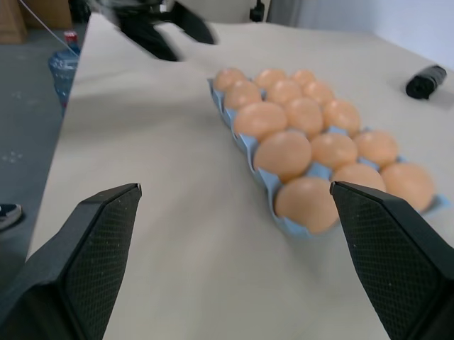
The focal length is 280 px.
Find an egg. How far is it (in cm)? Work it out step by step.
Location: (305, 201)
Edges: (298, 223), (321, 178)
Size in pixels = sqrt((321 - 298)**2 + (223 - 178)**2) = 51 px
Real size ~ 3.4 cm
Distance from the camera = focal length * real size / size in pixels = 280 * 3.4 / 51 = 18.7 cm
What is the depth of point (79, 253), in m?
0.059
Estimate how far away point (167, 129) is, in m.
0.302
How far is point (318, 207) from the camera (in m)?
0.177
